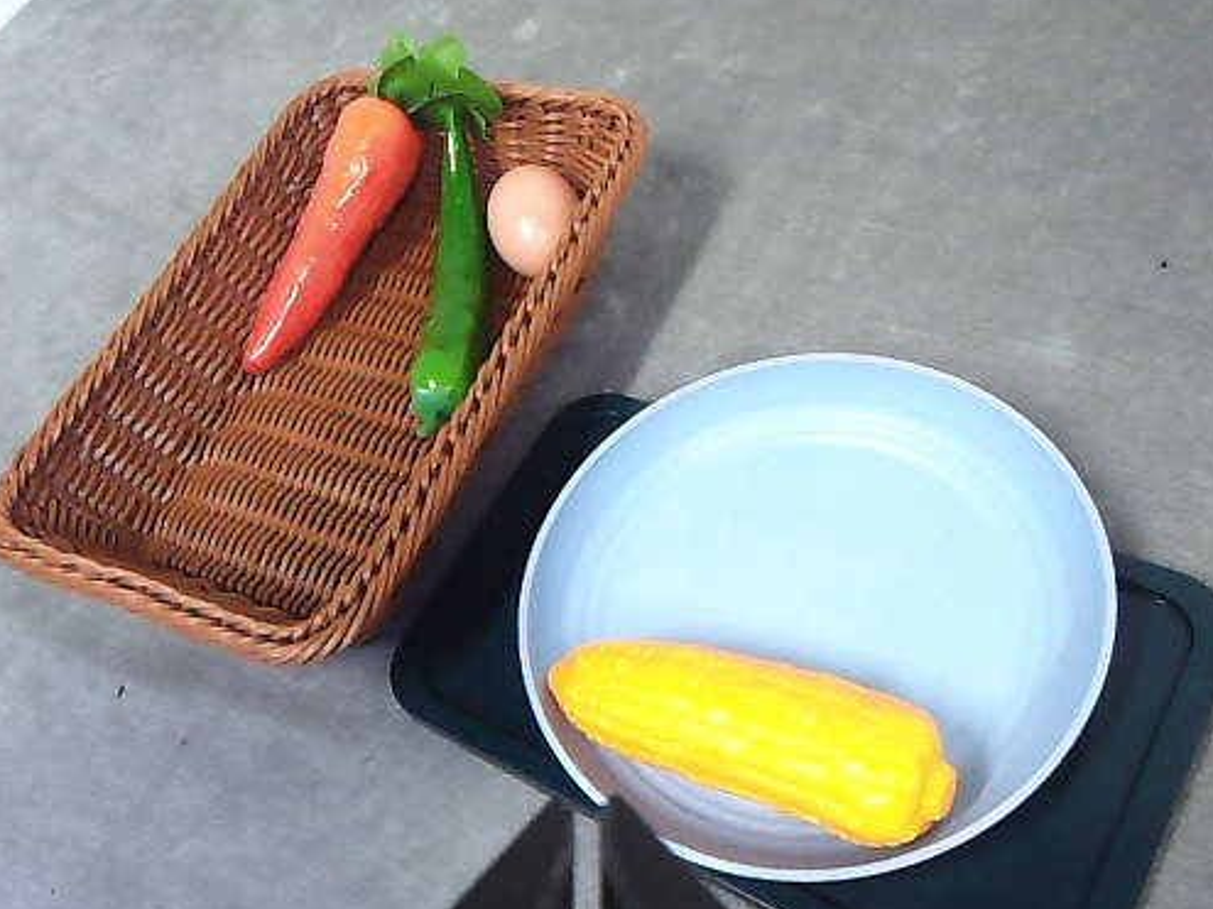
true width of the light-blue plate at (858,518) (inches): 7.6
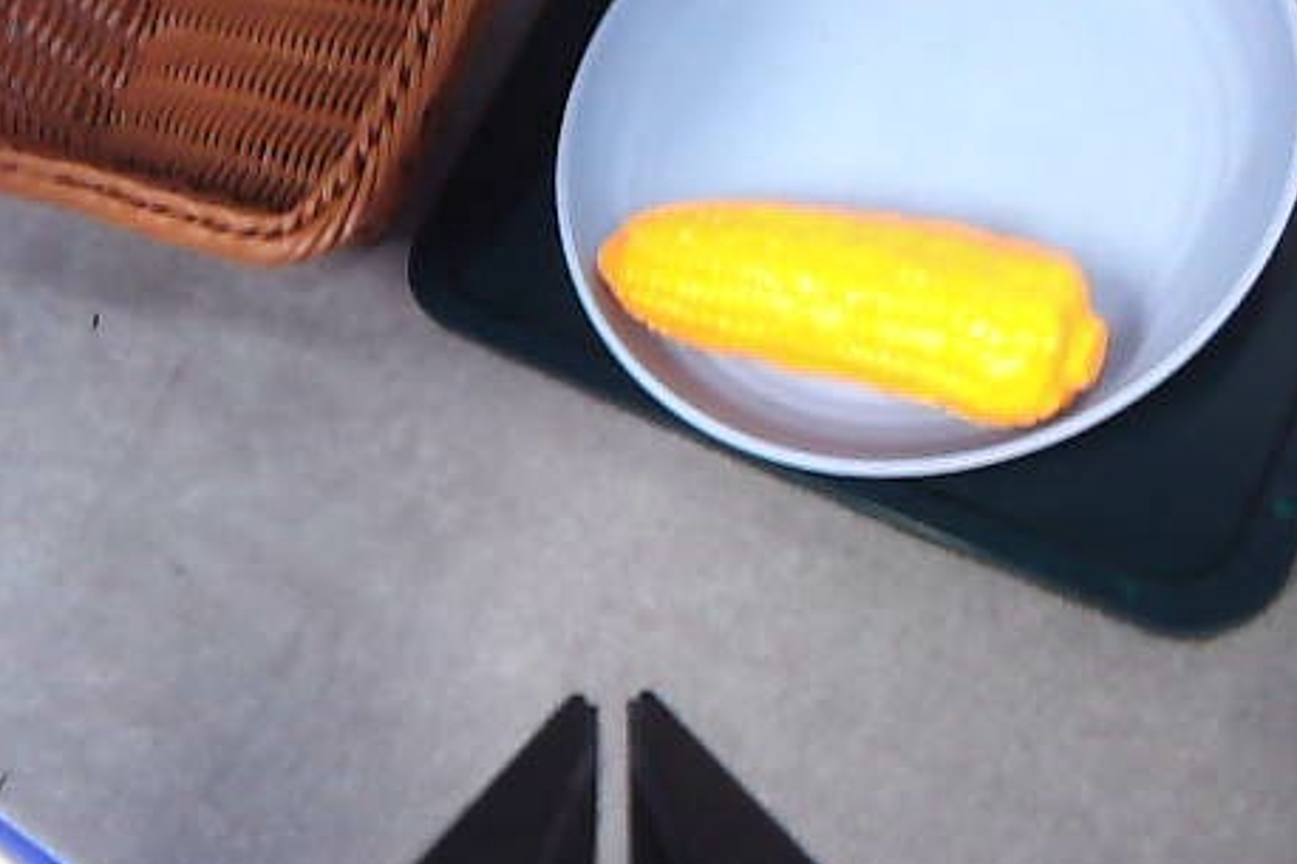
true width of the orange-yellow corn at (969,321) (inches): 1.7
